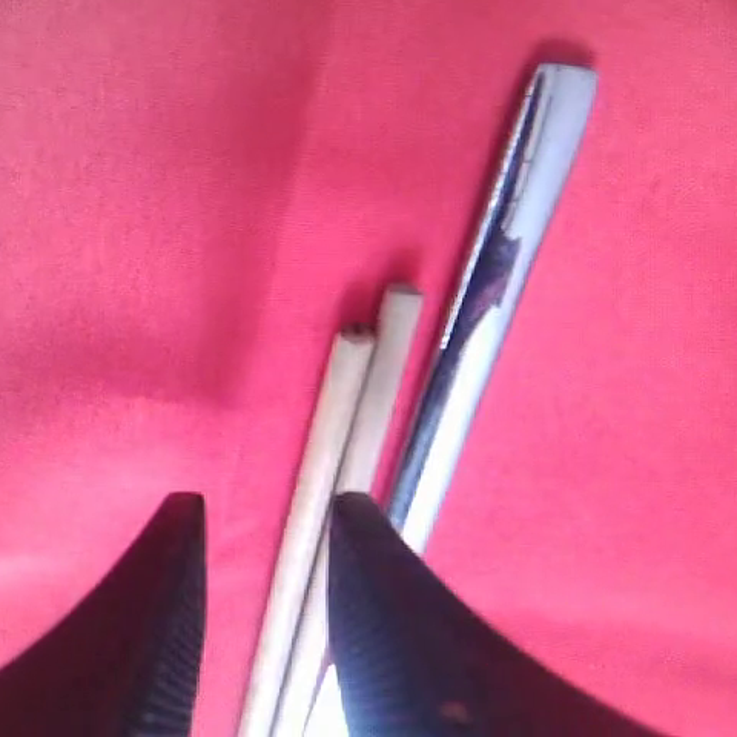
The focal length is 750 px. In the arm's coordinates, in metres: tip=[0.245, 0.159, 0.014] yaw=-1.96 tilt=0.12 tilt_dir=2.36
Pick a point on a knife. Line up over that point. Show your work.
Knife: pixel (499, 261)
Where the gripper would land: (276, 470)
Error right in the picture ≈ 0.034 m
Error up in the picture ≈ 0.042 m
Picture right, in the arm's axes = (cos(yaw), sin(yaw)) = (cos(-1.96), sin(-1.96)) = (-0.379, -0.925)
Picture up, in the arm's axes = (-sin(yaw), cos(yaw)) = (0.925, -0.379)
Move = error right × picture right + error up × picture up = 0.034 × (-0.379, -0.925) + 0.042 × (0.925, -0.379) = (0.026, -0.047) m
Target = tip + move = (0.245, 0.159) + (0.026, -0.047) = (0.271, 0.112) m
Length of the move = √(0.026² + (-0.047)²) = 0.054 m
Lined up already (within 0.02 m)? 0.054 ≥ 0.02, so no
